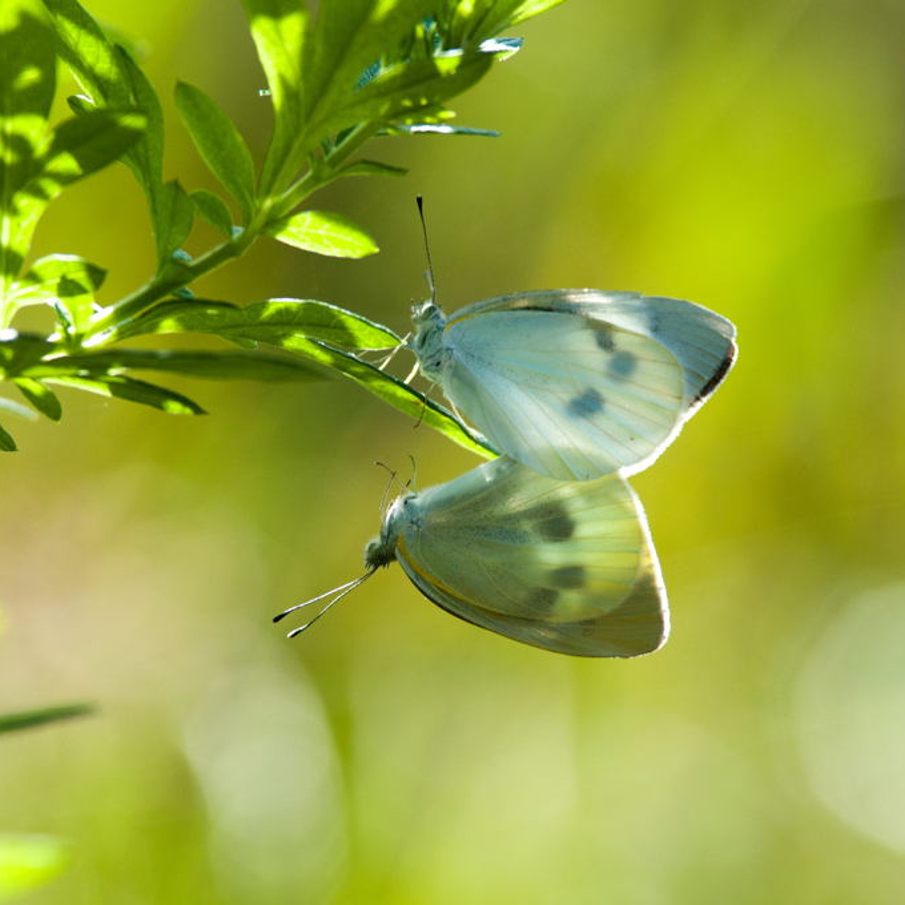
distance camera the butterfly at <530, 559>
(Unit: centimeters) 12.1 centimeters
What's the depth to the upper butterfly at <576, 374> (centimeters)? 12.2 centimeters
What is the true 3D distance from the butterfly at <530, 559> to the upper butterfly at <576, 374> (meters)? 0.018 meters
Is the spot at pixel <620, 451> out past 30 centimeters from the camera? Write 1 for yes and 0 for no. 0
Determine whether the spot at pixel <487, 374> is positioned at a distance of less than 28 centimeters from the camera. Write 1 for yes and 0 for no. 1
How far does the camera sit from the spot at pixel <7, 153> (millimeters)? 62 millimeters
